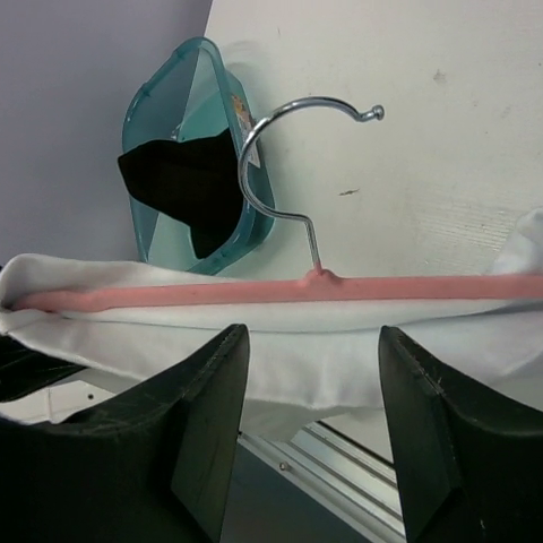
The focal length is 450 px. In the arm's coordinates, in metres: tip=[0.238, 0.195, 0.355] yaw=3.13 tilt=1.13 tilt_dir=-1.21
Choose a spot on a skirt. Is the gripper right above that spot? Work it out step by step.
Skirt: at (327, 368)
Going straight down, the gripper lands at: (532, 328)
Error right in the picture ≈ -0.022 m
Error up in the picture ≈ -0.018 m
Picture right, in the arm's axes = (cos(yaw), sin(yaw)) = (cos(3.13), sin(3.13)) = (-1.000, 0.012)
Picture up, in the arm's axes = (-sin(yaw), cos(yaw)) = (-0.012, -1.000)
Move = error right · picture right + error up · picture up = -0.022 · (-1.000, 0.012) + (-0.018) · (-0.012, -1.000) = (0.022, 0.018) m
Goal = tip + move = (0.238, 0.195) + (0.022, 0.018) = (0.260, 0.213) m
Distance to move = √(0.022² + 0.018²) = 0.028 m
Lined up (within 0.02 m)? 0.028 ≥ 0.02, so no
